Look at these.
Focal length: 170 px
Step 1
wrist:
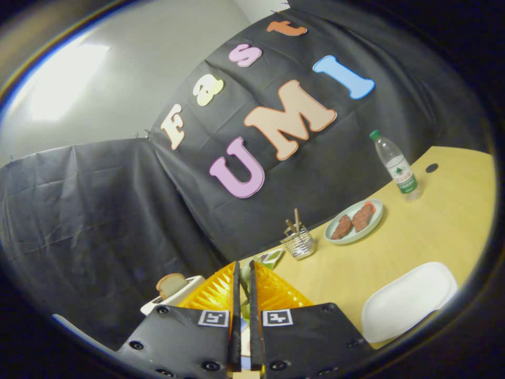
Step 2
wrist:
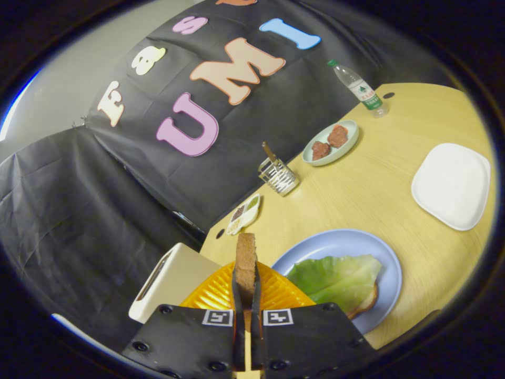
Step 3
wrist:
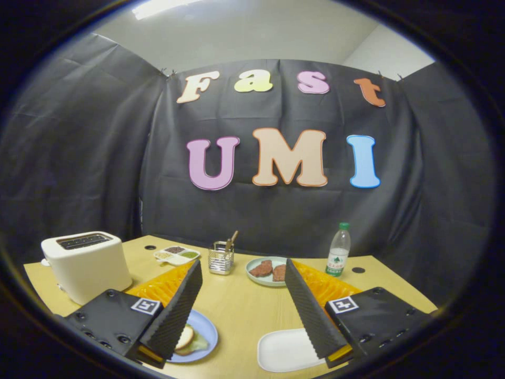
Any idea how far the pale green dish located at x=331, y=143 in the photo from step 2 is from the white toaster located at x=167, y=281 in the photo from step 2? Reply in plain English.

Straight line: 555 mm.

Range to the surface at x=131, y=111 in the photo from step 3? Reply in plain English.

Close to 772 mm.

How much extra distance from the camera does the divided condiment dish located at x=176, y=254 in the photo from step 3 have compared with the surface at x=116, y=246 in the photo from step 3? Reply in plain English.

The divided condiment dish located at x=176, y=254 in the photo from step 3 is farther by 300 mm.

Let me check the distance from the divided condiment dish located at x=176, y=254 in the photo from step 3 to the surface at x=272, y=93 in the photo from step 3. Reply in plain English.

I'd say 1070 mm.

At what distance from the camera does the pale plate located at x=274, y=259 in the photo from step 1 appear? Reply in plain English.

616 mm.

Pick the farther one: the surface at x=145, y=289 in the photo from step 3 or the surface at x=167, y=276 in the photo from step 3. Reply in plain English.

The surface at x=167, y=276 in the photo from step 3 is deeper.

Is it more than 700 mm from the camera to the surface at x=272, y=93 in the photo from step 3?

yes

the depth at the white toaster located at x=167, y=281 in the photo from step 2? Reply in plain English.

About 199 mm from the camera.

